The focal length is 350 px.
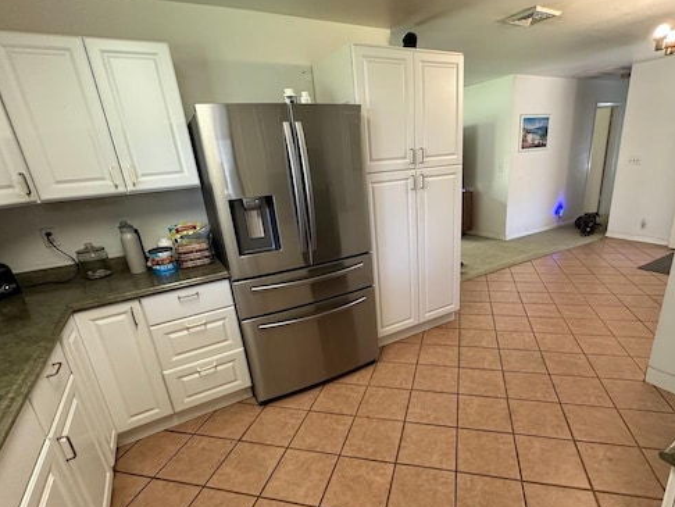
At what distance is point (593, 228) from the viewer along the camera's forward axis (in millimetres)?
5305

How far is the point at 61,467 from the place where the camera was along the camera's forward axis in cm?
121

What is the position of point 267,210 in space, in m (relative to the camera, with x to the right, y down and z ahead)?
(-0.37, -0.23, 2.02)

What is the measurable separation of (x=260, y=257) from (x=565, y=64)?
15.4 ft

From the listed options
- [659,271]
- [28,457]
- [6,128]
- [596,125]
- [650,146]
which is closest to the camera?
[28,457]

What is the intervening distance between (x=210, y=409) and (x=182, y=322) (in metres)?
0.64

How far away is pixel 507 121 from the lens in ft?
16.1

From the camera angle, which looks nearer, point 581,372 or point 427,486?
point 427,486

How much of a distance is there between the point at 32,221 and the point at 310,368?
1.78 metres

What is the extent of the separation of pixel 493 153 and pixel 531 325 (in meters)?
3.31

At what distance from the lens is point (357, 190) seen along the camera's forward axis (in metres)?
2.18

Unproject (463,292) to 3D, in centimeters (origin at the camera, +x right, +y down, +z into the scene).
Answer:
(135, 42, 356)

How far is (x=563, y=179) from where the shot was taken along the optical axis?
5616mm

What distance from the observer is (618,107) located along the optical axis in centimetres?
590

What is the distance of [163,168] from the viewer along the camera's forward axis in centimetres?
210

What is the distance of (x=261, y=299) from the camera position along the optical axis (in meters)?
2.05

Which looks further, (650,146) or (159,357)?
(650,146)

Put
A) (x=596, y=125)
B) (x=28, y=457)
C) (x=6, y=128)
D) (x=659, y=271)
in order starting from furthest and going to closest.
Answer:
1. (x=596, y=125)
2. (x=659, y=271)
3. (x=6, y=128)
4. (x=28, y=457)

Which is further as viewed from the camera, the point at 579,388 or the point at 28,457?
the point at 579,388

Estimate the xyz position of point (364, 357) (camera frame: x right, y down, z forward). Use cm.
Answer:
(21, 75, 242)

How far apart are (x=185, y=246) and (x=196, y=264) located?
0.39 feet

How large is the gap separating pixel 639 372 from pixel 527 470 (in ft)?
4.00

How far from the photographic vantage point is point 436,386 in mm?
2157
